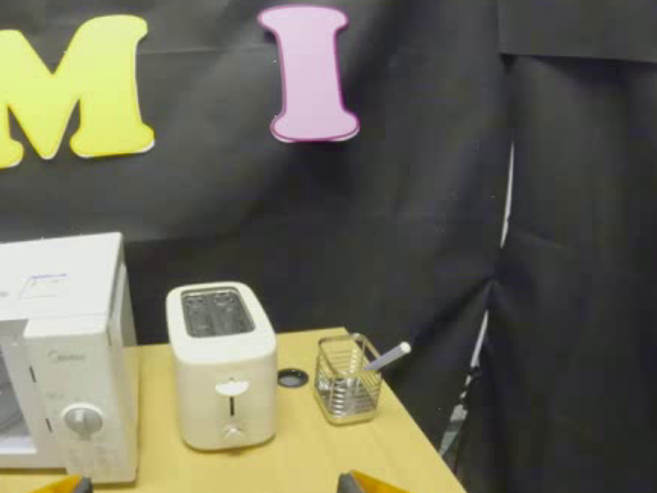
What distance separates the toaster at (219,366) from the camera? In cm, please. 53.3 cm, roughly.
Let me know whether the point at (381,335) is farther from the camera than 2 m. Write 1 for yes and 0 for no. 0
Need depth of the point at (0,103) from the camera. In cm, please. It's about 71.3 cm away.
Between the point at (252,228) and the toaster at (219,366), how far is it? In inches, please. Roughly 17.4 in in a straight line.
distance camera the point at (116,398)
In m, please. Its depth is about 0.431 m.
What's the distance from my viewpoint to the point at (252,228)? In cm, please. Maybe 92.7 cm.
